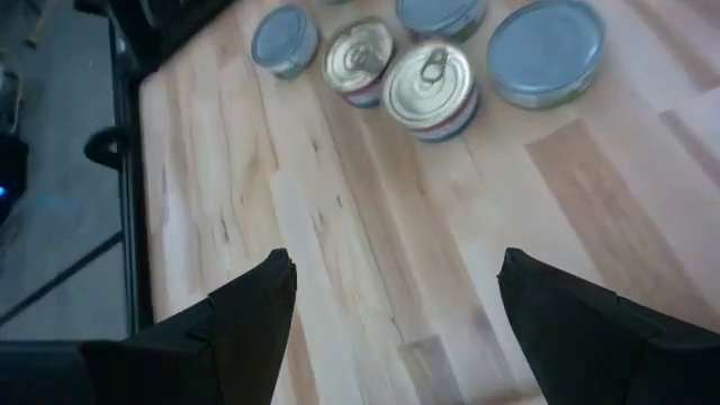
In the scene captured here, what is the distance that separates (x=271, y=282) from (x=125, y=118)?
0.67 meters

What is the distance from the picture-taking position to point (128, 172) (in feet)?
1.84

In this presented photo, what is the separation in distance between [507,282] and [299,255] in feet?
1.02

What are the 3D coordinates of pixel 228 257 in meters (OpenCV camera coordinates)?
(-0.163, 0.062, 0.440)

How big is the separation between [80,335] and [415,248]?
2453mm

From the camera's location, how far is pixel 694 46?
10.69 inches

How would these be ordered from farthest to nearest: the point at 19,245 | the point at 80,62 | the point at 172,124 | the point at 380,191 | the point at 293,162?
the point at 80,62 → the point at 19,245 → the point at 172,124 → the point at 293,162 → the point at 380,191

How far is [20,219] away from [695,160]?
3.81 m

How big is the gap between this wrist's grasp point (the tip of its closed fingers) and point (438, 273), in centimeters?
21.9

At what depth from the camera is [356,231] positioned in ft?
1.20

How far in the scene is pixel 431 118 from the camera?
0.32 m

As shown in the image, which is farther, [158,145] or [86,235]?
[86,235]

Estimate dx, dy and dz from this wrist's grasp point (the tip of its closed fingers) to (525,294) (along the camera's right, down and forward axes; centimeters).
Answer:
(3.0, 0.3, -2.0)

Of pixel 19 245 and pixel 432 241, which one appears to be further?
pixel 19 245

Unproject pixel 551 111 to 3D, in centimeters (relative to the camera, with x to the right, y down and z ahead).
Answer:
(16.0, -8.0, 30.8)

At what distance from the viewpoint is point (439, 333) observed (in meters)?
0.30

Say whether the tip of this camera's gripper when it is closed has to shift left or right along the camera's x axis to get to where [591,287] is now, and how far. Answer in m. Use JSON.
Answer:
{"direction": "right", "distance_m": 0.039}

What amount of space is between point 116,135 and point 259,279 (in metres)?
0.64

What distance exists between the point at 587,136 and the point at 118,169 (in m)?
0.68

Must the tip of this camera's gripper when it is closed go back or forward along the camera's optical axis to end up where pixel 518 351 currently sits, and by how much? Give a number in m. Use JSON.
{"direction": "forward", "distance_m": 0.164}

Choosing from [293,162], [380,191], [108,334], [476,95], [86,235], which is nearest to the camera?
[476,95]

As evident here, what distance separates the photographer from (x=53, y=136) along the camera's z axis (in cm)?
287.8

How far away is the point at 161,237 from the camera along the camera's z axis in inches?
20.09

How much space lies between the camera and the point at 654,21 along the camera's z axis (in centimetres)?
28.9

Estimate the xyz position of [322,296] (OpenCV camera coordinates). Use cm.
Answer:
(-4.1, 9.1, 36.6)

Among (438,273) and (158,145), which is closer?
(438,273)

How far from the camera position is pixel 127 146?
58.4 cm
